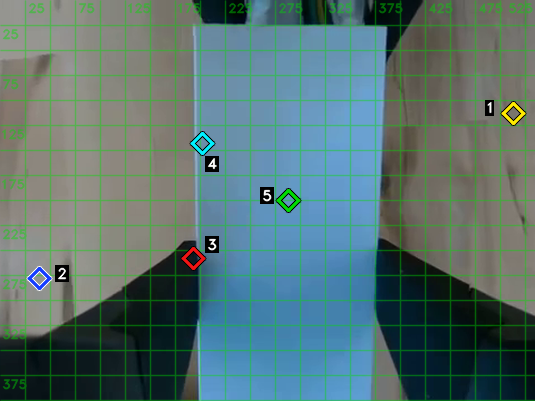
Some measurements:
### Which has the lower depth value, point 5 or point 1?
Point 5 is closer to the camera.

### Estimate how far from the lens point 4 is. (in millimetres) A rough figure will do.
Estimated at 91 mm.

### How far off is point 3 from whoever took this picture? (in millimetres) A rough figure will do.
It's about 90 mm away.

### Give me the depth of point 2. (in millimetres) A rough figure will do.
Looks like 159 mm.

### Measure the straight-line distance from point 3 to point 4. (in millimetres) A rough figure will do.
Roughly 29 mm in a straight line.

